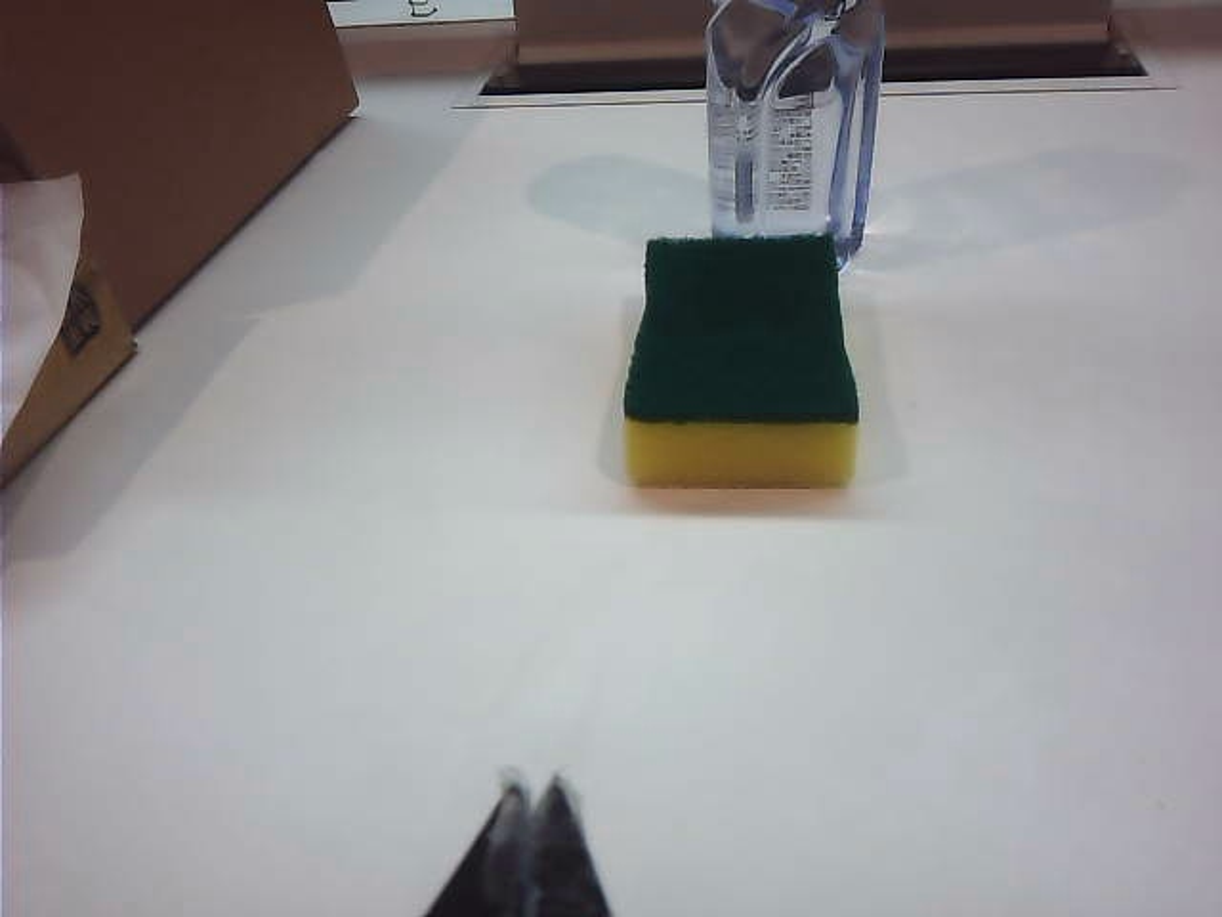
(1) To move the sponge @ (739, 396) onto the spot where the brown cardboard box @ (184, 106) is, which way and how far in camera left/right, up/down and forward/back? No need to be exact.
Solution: Left 23cm, up 14cm, forward 13cm.
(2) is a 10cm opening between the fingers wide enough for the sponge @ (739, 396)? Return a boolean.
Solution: True
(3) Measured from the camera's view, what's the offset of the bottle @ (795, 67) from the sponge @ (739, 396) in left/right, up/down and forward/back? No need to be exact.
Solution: Right 2cm, up 11cm, forward 4cm.
